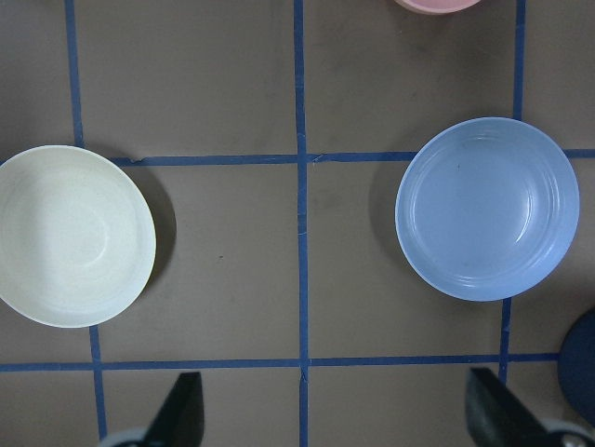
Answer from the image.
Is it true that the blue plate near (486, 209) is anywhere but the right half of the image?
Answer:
no
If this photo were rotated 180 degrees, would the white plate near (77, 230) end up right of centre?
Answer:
yes
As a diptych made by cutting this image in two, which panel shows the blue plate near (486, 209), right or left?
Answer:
right
